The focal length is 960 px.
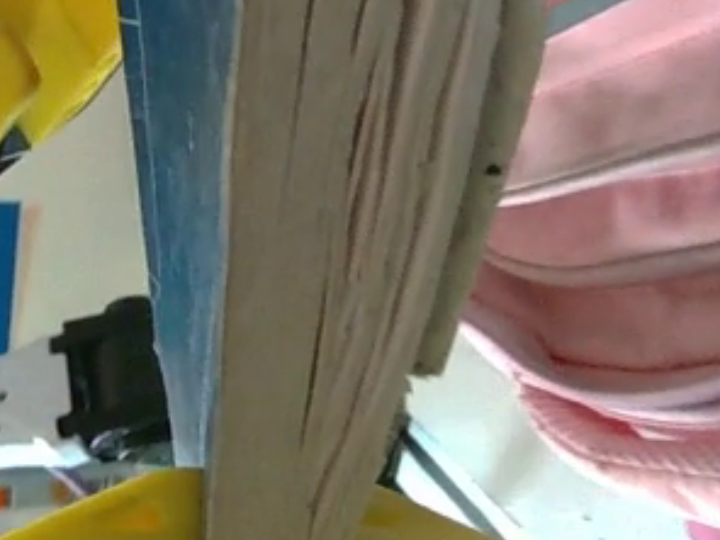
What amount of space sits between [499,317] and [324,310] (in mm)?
288

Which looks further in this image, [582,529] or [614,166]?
[582,529]

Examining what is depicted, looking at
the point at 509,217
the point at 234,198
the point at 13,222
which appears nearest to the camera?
the point at 234,198

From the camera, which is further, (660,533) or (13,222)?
(13,222)

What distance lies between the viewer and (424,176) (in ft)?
0.224

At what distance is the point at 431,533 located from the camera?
81mm

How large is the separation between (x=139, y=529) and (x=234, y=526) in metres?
0.014

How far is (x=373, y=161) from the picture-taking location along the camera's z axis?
65 millimetres

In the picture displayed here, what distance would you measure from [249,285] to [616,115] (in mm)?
240

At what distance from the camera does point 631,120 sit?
28.1 centimetres

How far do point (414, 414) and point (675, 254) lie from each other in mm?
240

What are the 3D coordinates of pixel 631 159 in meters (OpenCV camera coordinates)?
(0.074, -0.031, 0.274)

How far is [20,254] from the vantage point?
0.810 metres

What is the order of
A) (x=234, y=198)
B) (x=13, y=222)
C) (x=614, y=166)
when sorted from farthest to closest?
(x=13, y=222)
(x=614, y=166)
(x=234, y=198)

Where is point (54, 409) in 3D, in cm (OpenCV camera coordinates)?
(-16.0, 7.4, 49.5)

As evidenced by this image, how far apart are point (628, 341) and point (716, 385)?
0.061m

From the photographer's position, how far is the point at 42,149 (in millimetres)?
780

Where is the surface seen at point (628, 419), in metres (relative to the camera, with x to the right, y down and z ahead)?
(0.076, 0.042, 0.292)

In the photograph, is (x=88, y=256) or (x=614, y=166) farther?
(x=88, y=256)

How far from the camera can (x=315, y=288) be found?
0.218ft

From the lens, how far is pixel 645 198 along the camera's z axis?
0.950ft

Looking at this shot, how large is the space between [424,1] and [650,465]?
0.246m

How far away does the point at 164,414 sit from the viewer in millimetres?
502
